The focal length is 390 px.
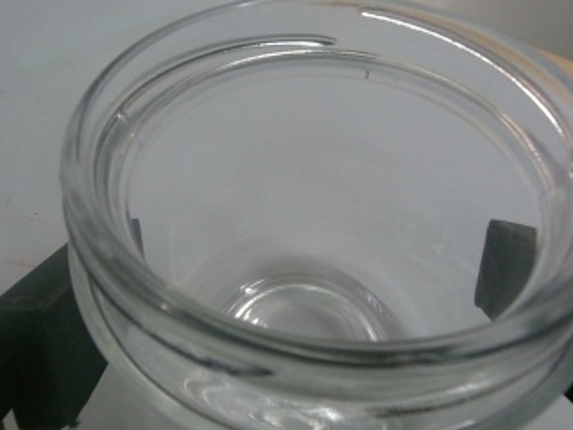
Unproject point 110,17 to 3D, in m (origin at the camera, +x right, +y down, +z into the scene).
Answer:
(-0.136, -0.153, 0.294)

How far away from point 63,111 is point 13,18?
0.14m

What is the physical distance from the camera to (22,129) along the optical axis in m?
0.21

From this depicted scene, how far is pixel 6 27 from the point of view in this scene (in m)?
0.28

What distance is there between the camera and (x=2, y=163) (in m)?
0.19

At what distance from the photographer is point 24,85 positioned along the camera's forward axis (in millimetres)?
237

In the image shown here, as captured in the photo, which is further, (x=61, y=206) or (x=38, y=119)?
(x=38, y=119)

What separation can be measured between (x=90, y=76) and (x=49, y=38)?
2.52 inches

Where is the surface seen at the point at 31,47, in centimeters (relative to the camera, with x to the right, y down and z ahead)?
(-17.8, -11.7, 26.4)

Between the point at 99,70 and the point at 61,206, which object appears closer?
the point at 61,206

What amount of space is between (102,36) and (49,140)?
11.4 centimetres

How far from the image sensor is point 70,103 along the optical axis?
227 mm

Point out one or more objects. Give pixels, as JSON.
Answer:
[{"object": "glass jar", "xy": [348, 223]}]

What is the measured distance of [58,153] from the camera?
0.20 meters

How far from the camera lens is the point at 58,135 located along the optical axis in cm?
20.9

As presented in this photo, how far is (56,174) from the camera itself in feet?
0.62

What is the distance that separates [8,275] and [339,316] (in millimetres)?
135
